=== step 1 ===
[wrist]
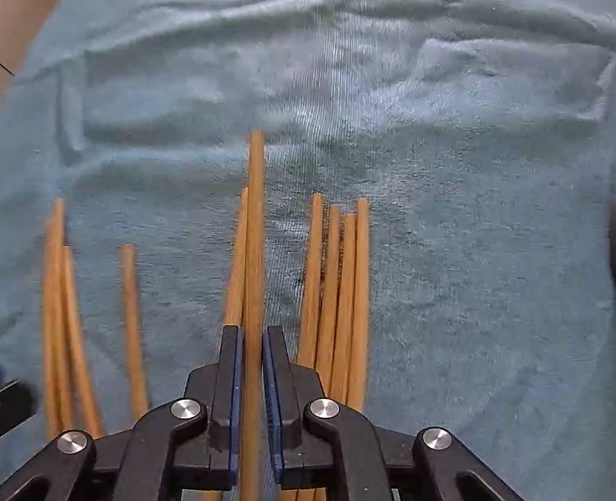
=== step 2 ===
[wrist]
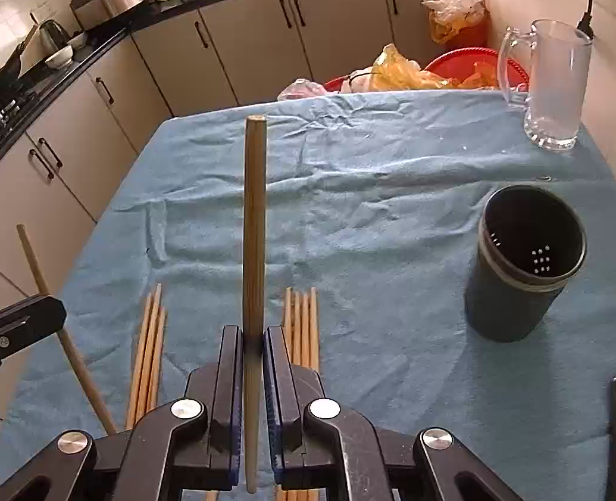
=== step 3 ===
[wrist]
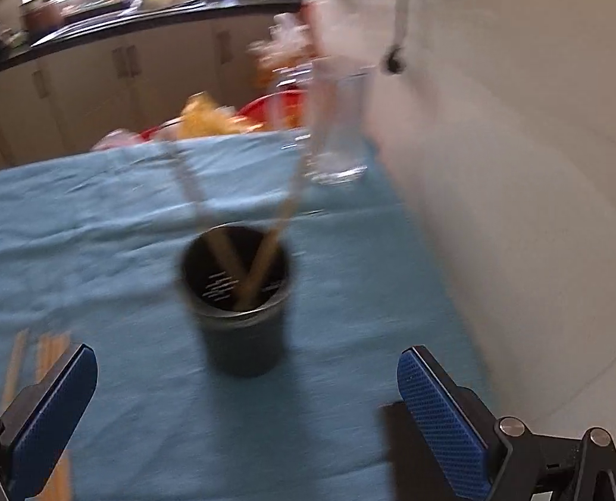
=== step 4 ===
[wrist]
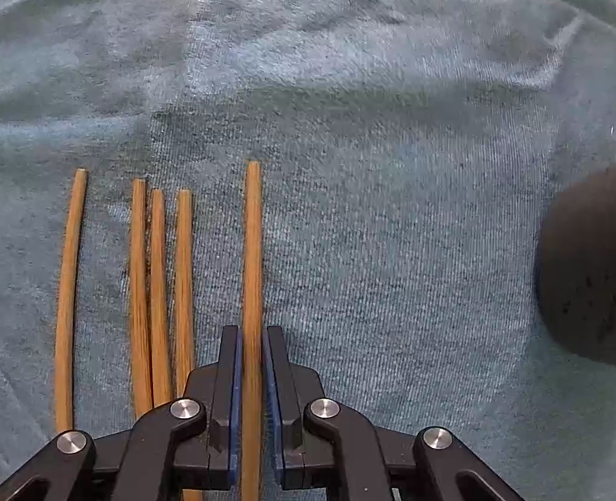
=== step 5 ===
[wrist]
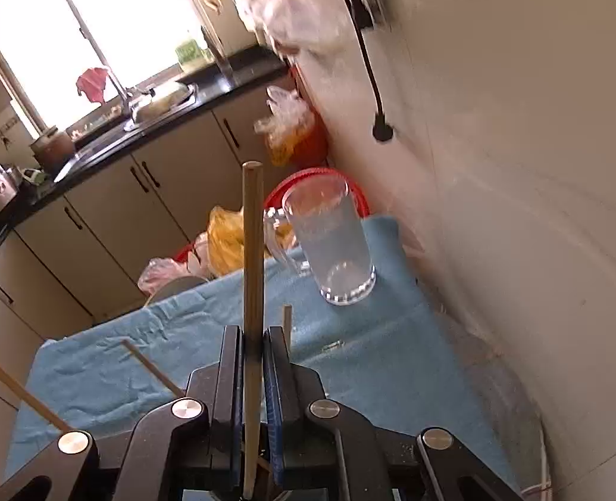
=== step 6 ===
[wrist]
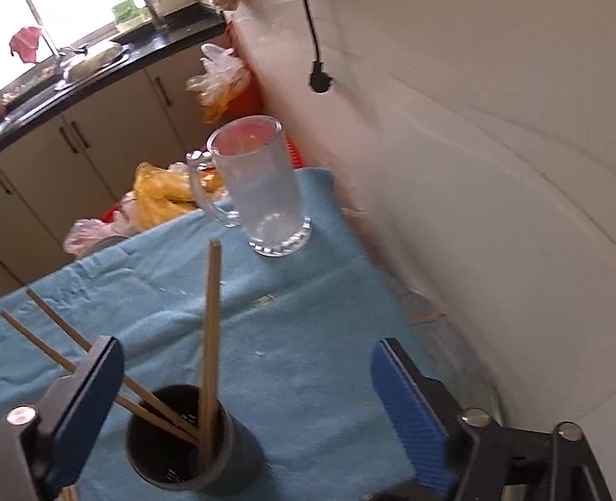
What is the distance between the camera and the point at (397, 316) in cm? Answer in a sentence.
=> It's about 36.5 centimetres away.
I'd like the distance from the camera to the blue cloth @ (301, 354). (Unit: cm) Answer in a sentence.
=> The depth is 35.5 centimetres.
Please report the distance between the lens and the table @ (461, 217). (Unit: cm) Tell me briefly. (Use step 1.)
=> 15.6 centimetres from the camera.
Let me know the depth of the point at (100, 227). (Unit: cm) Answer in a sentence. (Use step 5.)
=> That's 143.0 centimetres.
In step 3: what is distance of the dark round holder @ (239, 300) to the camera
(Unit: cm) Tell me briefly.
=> Approximately 27.1 centimetres.
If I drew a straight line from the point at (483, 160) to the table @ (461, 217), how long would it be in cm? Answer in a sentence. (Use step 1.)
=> The distance is about 3.3 centimetres.
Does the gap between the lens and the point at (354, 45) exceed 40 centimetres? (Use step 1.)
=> no
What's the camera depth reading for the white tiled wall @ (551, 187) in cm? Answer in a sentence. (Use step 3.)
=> The white tiled wall @ (551, 187) sits about 32.6 centimetres away.
